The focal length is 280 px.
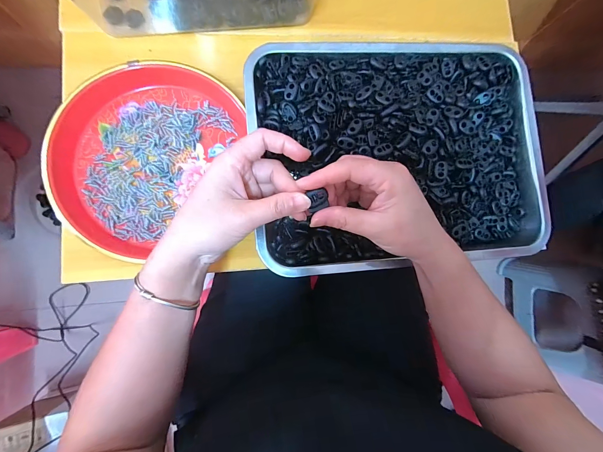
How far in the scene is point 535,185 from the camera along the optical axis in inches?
13.71

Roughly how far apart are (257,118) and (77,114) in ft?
0.67

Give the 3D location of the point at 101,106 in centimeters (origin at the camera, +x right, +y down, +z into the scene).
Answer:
(-23.7, -14.2, 32.8)

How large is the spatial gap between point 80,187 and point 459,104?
45.0cm

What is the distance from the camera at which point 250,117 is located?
311 mm

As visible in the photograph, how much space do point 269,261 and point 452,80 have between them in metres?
0.32

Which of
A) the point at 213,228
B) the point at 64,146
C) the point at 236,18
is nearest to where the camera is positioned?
the point at 213,228

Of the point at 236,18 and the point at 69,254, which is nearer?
the point at 69,254

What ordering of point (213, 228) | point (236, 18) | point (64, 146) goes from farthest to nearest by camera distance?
point (236, 18)
point (64, 146)
point (213, 228)

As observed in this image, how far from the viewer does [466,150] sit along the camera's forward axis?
33.0cm

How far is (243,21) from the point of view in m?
0.35

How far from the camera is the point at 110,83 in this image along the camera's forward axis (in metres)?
0.32

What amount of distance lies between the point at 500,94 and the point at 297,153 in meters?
0.31

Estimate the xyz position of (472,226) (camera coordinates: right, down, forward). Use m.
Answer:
(0.213, 0.001, 0.343)

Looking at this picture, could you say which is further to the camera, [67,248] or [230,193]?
[67,248]

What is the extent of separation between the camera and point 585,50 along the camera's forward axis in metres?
0.82

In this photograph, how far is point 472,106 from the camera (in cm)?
33.4

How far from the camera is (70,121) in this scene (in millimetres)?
309

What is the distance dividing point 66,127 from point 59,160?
0.04 m

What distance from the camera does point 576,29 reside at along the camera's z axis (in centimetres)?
83.6

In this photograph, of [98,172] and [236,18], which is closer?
[98,172]

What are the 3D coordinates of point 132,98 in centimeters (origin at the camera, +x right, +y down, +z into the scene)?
(-20.6, -15.6, 33.8)
